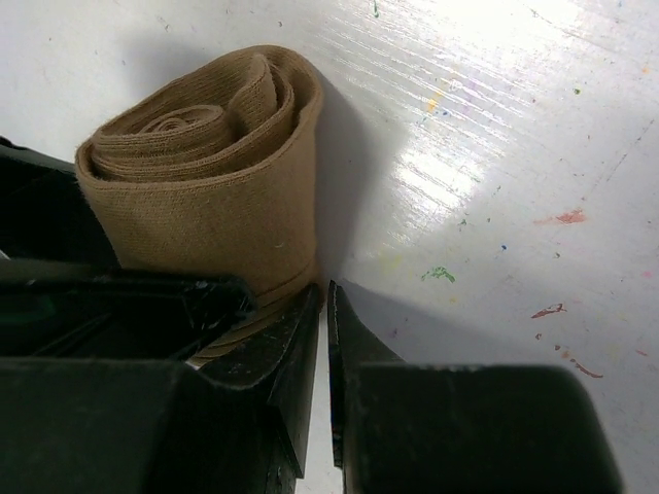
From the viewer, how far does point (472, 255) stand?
0.390 feet

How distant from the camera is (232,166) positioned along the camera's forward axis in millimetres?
110

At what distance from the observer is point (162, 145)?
0.353ft

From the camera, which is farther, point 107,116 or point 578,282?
point 107,116

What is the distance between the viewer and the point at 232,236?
111 millimetres

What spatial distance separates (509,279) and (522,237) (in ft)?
0.043

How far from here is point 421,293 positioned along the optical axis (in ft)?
0.432

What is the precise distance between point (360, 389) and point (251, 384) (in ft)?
0.101

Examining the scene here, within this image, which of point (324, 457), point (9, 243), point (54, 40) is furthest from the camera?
point (54, 40)

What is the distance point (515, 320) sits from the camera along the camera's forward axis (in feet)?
0.384

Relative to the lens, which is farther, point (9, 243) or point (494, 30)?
point (9, 243)

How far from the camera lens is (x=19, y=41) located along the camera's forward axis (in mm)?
228

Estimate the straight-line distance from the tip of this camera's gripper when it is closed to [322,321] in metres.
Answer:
0.012

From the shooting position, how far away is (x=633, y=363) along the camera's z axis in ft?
0.338

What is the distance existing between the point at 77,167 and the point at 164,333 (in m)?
0.050

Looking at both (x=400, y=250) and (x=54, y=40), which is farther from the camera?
(x=54, y=40)

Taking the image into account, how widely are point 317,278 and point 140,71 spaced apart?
0.405 feet

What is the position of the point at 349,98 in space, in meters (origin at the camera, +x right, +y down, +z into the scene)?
(0.004, -0.046, 0.127)

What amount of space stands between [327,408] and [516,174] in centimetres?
12.1

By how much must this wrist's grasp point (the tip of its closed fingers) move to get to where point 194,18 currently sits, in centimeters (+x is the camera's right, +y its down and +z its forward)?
(-4.9, -10.5, 0.3)

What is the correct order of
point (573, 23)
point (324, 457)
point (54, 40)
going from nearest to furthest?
point (573, 23), point (324, 457), point (54, 40)

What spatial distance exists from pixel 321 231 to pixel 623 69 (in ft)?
0.316

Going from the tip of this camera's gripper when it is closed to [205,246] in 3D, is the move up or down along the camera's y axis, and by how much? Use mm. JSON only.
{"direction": "up", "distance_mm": 18}

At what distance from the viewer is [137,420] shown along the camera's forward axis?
0.112 ft

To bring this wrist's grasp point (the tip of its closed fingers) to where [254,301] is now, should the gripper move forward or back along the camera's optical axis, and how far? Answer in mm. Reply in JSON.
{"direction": "back", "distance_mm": 28}

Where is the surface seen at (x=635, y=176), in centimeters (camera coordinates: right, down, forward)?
(6.9, -1.6, 9.2)

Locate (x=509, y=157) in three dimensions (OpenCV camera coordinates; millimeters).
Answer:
(45, -23, 106)
